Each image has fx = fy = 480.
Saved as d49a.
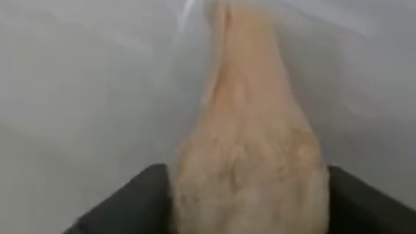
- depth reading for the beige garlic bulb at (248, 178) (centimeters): 9
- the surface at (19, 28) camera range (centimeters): 13
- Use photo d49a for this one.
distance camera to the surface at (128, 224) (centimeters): 7
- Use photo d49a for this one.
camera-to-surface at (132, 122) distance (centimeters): 13
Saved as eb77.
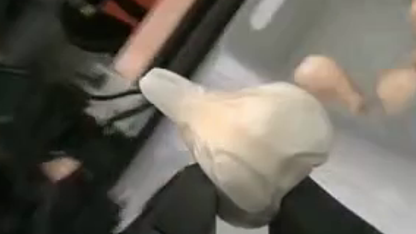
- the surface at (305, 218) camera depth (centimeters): 8
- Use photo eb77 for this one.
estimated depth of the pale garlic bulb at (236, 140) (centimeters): 9
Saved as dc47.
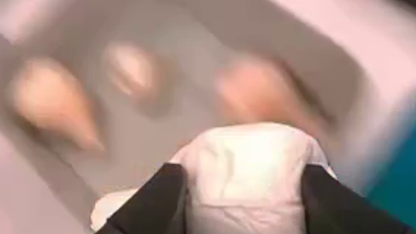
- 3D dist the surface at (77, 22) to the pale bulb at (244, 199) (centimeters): 23
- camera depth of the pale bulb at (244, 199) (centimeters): 9
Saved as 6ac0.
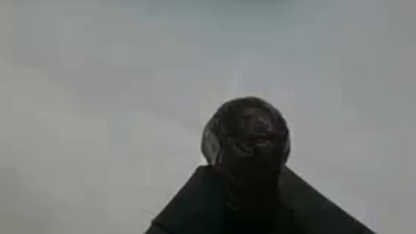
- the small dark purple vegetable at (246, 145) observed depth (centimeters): 9
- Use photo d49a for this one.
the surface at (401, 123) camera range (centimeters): 12
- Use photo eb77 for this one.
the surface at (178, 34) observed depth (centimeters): 59
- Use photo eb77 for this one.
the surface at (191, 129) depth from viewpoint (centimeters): 10
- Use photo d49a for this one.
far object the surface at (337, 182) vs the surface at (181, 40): surface at (181, 40)
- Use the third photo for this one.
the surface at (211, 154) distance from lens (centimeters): 10
